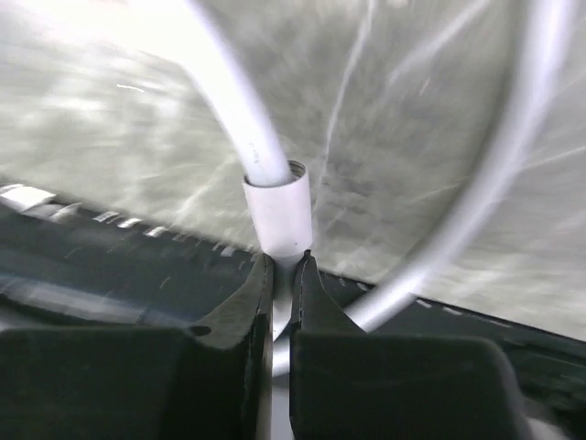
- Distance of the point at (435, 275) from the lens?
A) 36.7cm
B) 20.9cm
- B) 20.9cm
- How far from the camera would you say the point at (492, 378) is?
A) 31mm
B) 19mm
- A) 31mm
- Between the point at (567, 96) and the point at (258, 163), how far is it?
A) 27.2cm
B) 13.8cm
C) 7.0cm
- B) 13.8cm
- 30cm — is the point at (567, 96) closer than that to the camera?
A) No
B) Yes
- B) Yes
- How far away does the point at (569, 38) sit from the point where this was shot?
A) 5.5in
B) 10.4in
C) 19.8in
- A) 5.5in
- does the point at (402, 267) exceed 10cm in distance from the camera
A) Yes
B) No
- A) Yes
